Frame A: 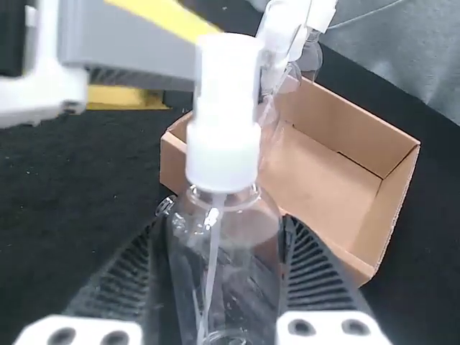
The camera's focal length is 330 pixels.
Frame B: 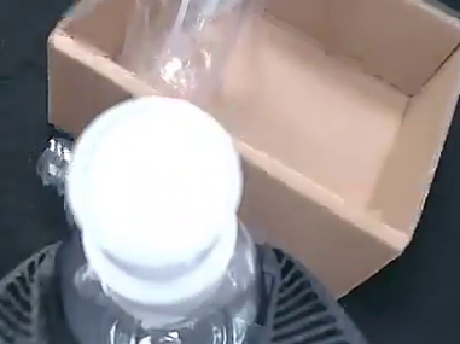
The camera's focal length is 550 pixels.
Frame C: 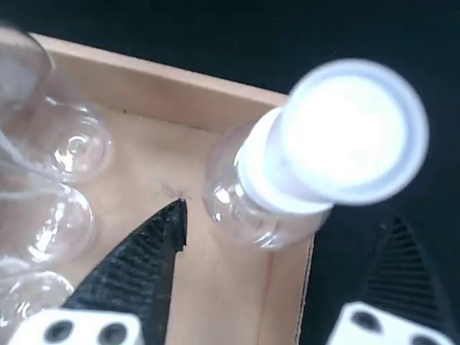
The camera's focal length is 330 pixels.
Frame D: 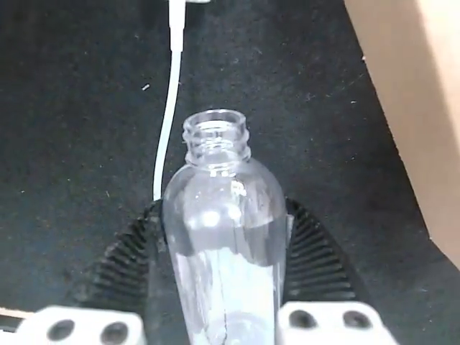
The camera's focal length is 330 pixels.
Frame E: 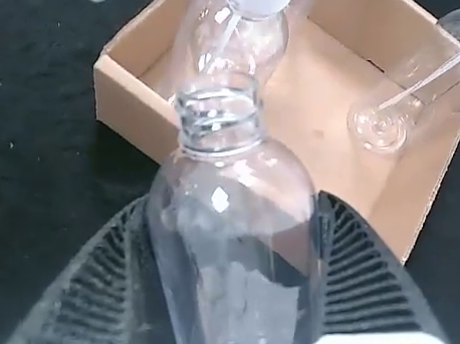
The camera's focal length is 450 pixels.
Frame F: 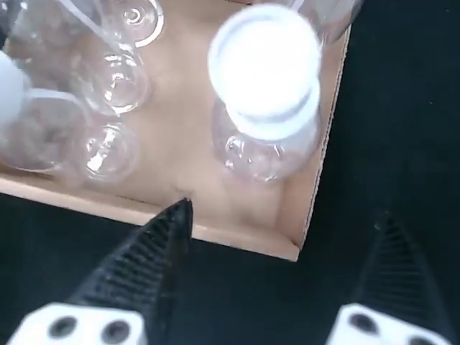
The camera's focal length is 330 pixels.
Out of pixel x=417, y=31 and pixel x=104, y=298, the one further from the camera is pixel x=417, y=31.
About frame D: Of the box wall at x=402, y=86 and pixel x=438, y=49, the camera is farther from the box wall at x=402, y=86.
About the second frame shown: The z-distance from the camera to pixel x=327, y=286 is twenty-four centimetres.
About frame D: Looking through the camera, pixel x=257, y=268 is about twelve centimetres away.
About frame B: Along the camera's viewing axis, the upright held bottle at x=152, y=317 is ten centimetres out.
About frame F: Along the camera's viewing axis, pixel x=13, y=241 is nineteen centimetres out.
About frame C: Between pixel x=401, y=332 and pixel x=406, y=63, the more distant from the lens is pixel x=406, y=63.
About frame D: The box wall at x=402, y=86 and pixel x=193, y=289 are ten centimetres apart.
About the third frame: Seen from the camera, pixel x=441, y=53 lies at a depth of twenty-one centimetres.
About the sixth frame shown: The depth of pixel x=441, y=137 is twenty centimetres.
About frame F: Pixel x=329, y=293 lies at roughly nineteen centimetres from the camera.
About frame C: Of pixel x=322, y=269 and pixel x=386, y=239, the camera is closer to pixel x=386, y=239.
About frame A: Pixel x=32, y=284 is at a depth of nineteen centimetres.
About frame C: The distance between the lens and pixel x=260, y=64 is twenty centimetres.
